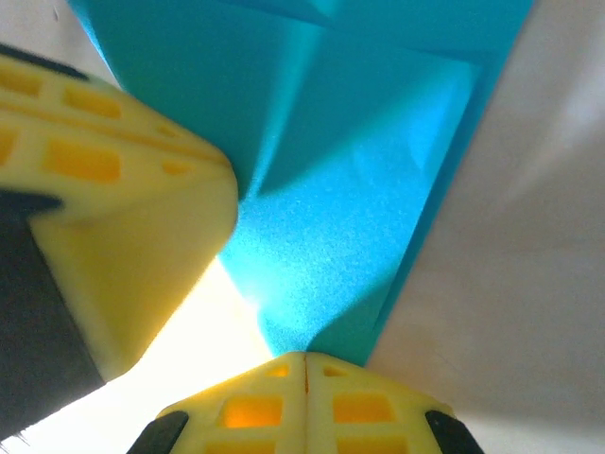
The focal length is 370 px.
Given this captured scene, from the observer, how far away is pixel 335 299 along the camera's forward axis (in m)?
0.082

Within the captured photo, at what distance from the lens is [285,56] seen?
0.067 metres

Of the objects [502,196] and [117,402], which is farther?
[117,402]

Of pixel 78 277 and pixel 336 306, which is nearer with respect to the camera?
pixel 78 277

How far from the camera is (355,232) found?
73mm

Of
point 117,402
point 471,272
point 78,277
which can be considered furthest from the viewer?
point 117,402

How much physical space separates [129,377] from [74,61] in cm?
10.3

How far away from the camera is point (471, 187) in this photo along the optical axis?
63 millimetres

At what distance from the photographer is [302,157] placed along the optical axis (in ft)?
0.237

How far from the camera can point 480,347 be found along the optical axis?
0.072 meters

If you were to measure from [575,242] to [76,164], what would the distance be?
8.0 cm

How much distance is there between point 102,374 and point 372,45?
0.229 ft

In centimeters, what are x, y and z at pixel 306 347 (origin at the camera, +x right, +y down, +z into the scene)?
(0.1, 2.8, 9.1)

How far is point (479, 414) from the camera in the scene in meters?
0.077

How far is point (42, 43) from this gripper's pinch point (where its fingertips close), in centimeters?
10.7

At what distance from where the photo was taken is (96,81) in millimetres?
79

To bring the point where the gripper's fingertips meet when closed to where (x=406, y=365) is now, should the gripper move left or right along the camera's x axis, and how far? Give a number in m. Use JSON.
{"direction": "right", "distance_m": 0.022}

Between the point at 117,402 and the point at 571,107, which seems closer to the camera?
the point at 571,107

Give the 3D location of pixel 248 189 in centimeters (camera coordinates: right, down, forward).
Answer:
(-1.2, -0.9, 8.1)

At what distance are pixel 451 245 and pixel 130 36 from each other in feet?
0.263

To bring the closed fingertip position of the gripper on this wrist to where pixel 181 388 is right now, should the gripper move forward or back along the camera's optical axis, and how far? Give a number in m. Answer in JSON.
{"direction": "forward", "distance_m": 0.027}

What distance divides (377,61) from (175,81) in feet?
0.145

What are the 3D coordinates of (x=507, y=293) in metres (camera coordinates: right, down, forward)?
(0.037, 0.011, 0.067)

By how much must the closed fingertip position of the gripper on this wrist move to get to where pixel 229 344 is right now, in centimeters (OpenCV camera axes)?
(-2.1, -0.4, 1.0)

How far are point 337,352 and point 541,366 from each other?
0.041 metres

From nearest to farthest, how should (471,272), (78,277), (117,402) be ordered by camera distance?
(78,277) < (471,272) < (117,402)

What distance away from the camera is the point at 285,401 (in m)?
0.068
